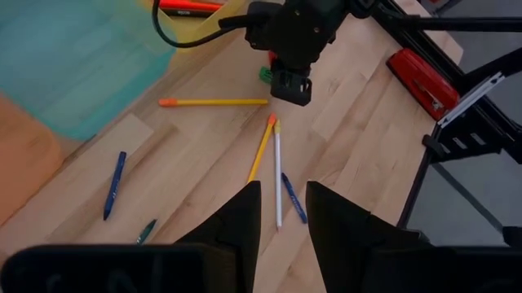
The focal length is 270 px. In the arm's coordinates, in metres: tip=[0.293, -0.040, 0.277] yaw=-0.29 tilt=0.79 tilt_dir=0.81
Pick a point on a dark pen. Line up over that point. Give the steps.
Dark pen: pixel (283, 176)
Going straight down, the gripper lands at: (184, 227)
Offset right in the image ≈ 0.145 m
Offset up in the image ≈ 0.081 m
Image right, in the arm's axes = (cos(yaw), sin(yaw)) = (cos(-0.29), sin(-0.29)) = (0.958, -0.286)
Image up, in the arm's axes = (-sin(yaw), cos(yaw)) = (0.286, 0.958)
Move = offset right · image right + offset up · image up = 0.145 · (0.958, -0.286) + 0.081 · (0.286, 0.958) = (0.162, 0.036) m
Target = tip + move = (0.293, -0.040) + (0.162, 0.036) = (0.455, -0.004) m
Distance to move = √(0.162² + 0.036²) = 0.166 m
Lined up already (within 0.02 m)? 0.166 ≥ 0.02, so no
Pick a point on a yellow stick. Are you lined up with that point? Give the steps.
Yellow stick: pixel (272, 119)
Going straight down, the gripper lands at: (184, 227)
Offset right in the image ≈ 0.123 m
Offset up in the image ≈ 0.175 m
Image right, in the arm's axes = (cos(yaw), sin(yaw)) = (cos(-0.29), sin(-0.29)) = (0.958, -0.286)
Image up, in the arm's axes = (-sin(yaw), cos(yaw)) = (0.286, 0.958)
Move = offset right · image right + offset up · image up = 0.123 · (0.958, -0.286) + 0.175 · (0.286, 0.958) = (0.168, 0.132) m
Target = tip + move = (0.293, -0.040) + (0.168, 0.132) = (0.461, 0.092) m
Distance to move = √(0.168² + 0.132²) = 0.214 m
Lined up (within 0.02 m)? 0.214 ≥ 0.02, so no
